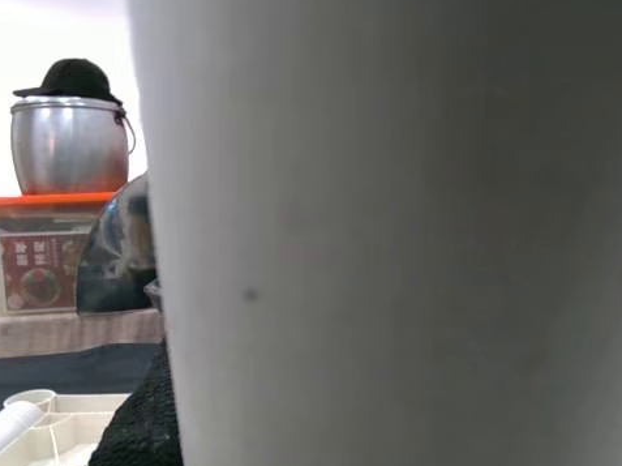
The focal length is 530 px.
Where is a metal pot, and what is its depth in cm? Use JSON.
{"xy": [68, 140], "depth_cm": 107.9}
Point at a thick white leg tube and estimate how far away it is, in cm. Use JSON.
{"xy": [423, 159], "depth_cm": 4.4}
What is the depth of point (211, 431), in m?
0.061
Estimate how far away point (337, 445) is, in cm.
5.6
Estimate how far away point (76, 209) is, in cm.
107.2
